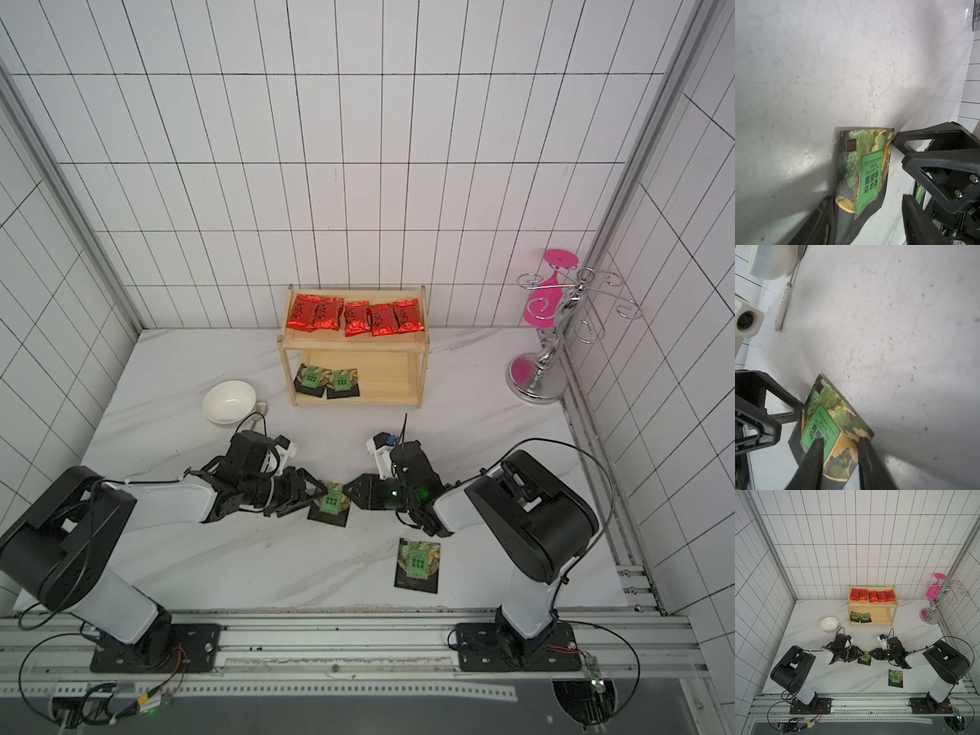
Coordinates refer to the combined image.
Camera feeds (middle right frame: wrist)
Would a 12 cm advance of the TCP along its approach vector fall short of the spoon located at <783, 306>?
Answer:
Yes
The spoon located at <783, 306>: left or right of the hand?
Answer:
Left
